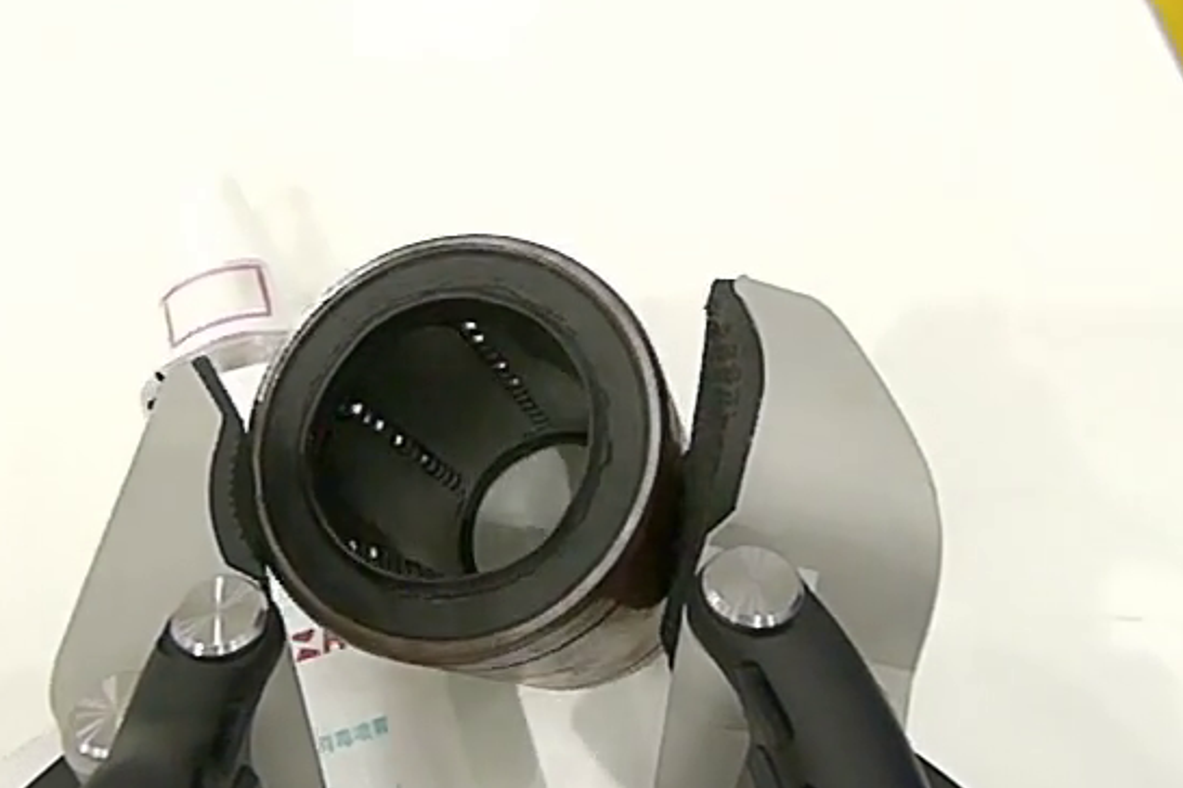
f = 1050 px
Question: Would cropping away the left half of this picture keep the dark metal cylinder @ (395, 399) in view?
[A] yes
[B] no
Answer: B

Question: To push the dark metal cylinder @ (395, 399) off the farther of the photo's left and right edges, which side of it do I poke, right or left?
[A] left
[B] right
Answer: A

